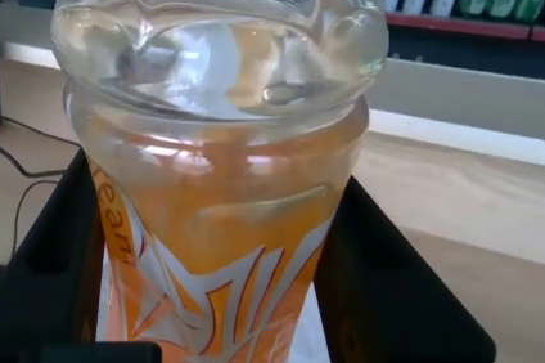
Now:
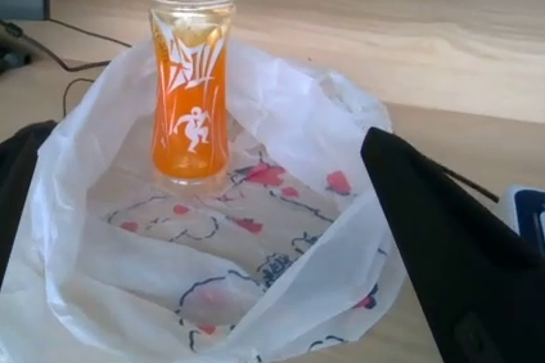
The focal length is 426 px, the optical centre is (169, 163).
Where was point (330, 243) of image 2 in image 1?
out of view
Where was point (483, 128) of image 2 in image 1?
[496, 274]
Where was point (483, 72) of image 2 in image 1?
[500, 208]
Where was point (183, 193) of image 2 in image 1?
out of view
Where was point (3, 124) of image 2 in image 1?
out of view
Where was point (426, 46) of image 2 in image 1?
[436, 174]
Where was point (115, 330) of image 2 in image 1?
out of view
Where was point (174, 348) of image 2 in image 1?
out of view
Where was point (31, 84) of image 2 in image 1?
out of view
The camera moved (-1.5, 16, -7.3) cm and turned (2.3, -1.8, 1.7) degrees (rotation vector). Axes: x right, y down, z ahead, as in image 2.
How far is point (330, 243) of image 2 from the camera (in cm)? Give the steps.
In image 1: out of view, so can't triangulate
Depth ≈ 25.9 cm
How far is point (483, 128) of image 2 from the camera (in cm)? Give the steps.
In image 1: (496, 274)
Lens distortion: small
Corrected for the turn = (496, 274) rotated by (-2.3, 1.8, -1.7) degrees = (525, 285)
Shift in y = 285 - 128 = 157 px
Pixels from centre = 285 - 163 = 122 px
Depth = (focal length · move down - pixels from centre · move ahead) / shift = (426 · 16 - 122 · (-7.3)) / 157 = (6816 - (-890.6)) / 157 = 7706.6 / 157 = 49.1 cm
